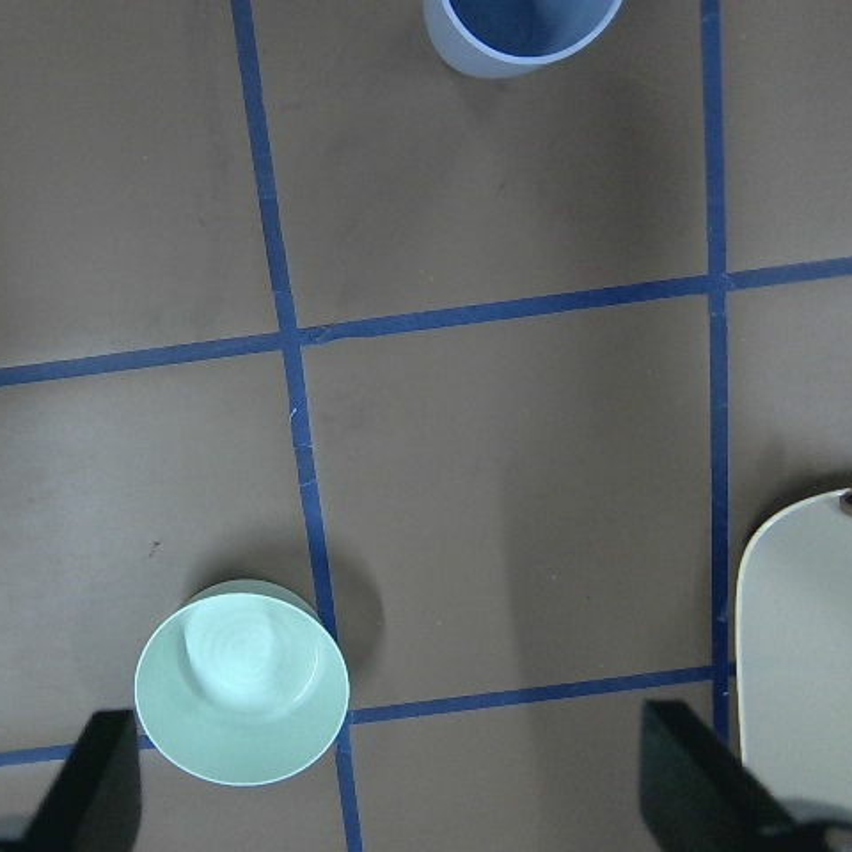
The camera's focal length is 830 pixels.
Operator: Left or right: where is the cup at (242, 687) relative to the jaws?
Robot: The cup at (242, 687)? left.
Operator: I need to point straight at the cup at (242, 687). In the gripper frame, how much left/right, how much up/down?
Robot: Go 6.2 centimetres to the left and 14.0 centimetres down.
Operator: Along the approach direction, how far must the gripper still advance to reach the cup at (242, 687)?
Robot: Something like 33.1 centimetres.
